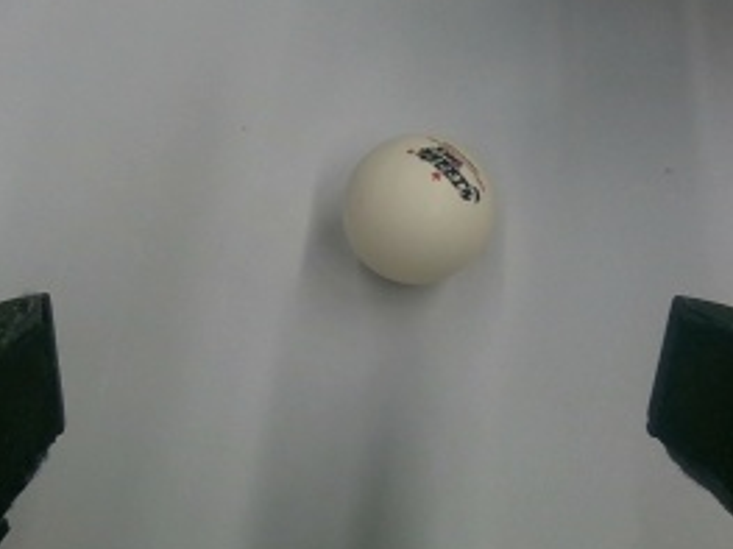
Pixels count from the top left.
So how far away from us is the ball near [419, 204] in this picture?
Roughly 14.7 cm.
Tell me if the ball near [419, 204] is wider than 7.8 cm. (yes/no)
no
